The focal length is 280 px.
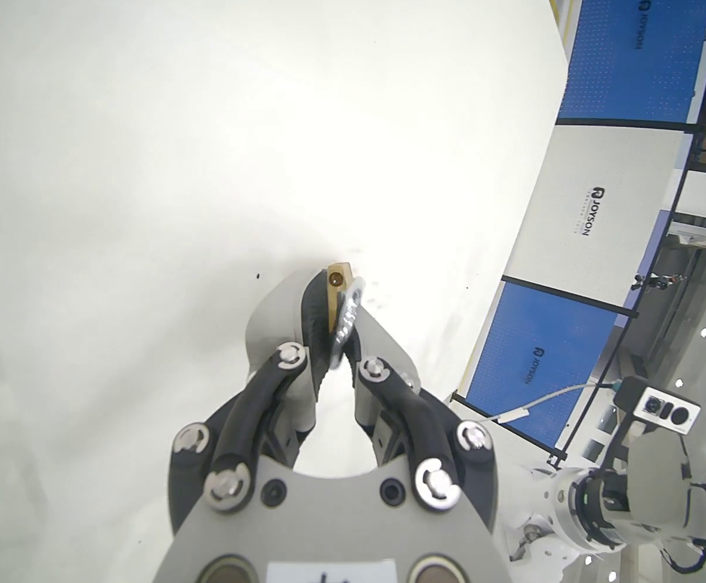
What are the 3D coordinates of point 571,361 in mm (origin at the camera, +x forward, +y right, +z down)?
(2276, 1781, 573)

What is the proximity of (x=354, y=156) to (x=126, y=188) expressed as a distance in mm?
105

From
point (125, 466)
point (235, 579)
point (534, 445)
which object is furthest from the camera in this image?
point (534, 445)

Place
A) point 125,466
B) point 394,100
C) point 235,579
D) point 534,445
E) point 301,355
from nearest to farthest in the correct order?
1. point 235,579
2. point 301,355
3. point 125,466
4. point 394,100
5. point 534,445

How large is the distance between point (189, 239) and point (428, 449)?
10.5 centimetres

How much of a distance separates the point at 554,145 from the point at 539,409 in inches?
86.55

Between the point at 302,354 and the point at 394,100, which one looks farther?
the point at 394,100

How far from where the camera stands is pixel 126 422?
109mm

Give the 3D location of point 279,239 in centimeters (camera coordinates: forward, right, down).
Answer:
(13.4, -3.5, -2.5)

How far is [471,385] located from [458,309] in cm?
282.4

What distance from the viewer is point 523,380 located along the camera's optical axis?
8.256 ft

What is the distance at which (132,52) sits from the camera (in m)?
0.074

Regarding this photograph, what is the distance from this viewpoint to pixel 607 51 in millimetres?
1852

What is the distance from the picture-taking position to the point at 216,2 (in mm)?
84

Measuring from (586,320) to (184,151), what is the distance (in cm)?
284.3

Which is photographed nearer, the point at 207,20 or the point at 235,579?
the point at 235,579

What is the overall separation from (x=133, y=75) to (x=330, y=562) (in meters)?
0.131

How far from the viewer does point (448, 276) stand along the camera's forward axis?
31.6cm

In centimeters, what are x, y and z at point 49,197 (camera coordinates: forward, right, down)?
(7.1, -8.6, -2.7)

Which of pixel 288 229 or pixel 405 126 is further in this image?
pixel 405 126

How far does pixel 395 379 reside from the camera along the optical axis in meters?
0.088

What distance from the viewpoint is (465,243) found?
0.315 m

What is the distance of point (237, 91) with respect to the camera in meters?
0.099
